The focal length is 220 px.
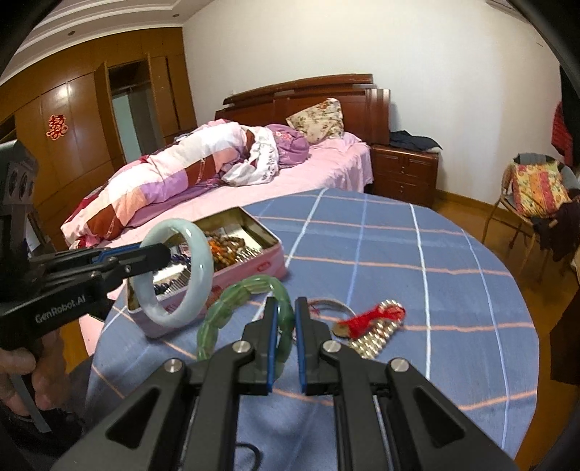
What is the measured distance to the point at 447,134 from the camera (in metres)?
1.289

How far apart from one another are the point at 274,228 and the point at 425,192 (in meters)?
1.493

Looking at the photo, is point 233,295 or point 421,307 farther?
point 421,307

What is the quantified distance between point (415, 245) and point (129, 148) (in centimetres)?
389.3

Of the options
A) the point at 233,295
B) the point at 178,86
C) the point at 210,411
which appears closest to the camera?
the point at 210,411

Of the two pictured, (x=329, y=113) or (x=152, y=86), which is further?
(x=152, y=86)

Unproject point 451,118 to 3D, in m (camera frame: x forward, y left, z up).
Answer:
(1.180, -1.372, 1.050)

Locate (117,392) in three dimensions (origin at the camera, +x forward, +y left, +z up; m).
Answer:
(0.143, 0.170, -0.150)

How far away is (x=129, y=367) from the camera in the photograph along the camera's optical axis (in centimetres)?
17.4

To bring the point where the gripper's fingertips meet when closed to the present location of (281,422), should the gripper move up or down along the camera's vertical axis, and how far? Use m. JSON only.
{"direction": "down", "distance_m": 0.104}

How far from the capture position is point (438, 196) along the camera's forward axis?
1611 mm

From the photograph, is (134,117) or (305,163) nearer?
(305,163)

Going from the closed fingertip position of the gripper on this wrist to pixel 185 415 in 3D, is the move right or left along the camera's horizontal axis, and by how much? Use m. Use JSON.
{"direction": "left", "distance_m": 0.033}

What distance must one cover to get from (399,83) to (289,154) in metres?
1.252

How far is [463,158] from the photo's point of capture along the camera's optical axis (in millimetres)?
1303

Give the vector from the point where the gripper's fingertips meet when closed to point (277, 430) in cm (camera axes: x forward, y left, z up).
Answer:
(0.2, 0.5, -10.7)

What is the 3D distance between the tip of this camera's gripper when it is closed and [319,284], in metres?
0.139

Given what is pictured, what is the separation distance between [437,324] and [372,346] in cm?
8.0

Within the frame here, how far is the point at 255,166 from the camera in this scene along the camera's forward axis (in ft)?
3.380

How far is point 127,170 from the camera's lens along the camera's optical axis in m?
0.849

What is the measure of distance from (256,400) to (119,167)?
2.879 metres

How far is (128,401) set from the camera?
1.65 inches

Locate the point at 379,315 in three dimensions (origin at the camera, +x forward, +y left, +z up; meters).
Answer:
(0.191, -0.092, -0.065)

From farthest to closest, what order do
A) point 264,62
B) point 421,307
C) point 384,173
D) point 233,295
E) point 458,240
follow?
point 264,62 > point 384,173 > point 458,240 > point 421,307 > point 233,295

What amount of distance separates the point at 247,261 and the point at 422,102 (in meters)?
1.974

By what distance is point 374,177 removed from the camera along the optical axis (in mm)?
1550

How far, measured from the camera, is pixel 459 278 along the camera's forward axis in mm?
214
